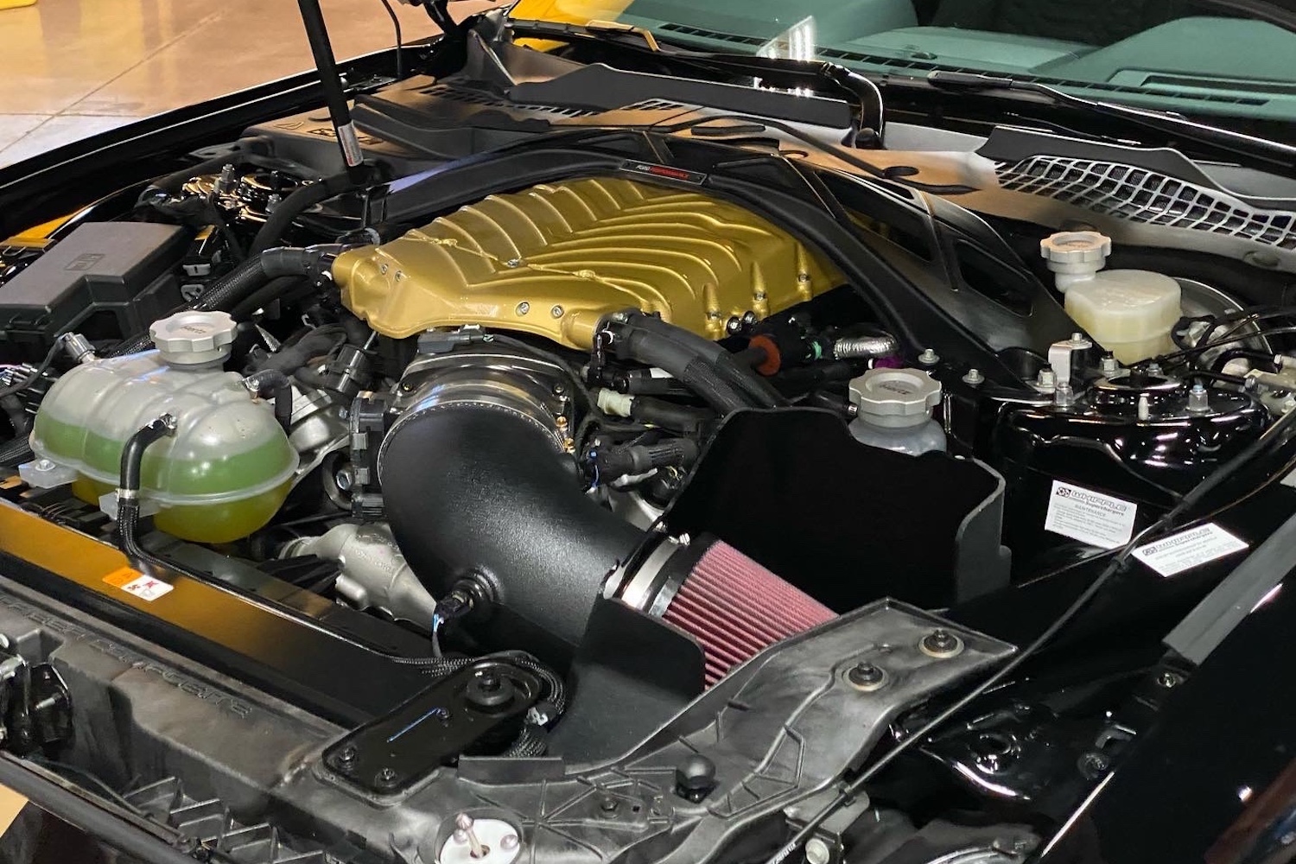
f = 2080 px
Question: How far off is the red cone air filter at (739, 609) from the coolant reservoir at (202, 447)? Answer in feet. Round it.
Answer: 2 feet

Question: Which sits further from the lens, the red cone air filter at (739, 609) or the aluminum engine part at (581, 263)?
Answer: the aluminum engine part

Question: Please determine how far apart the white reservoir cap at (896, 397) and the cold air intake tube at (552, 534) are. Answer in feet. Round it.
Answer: 1 foot

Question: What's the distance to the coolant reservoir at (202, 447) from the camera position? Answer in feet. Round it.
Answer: 6 feet

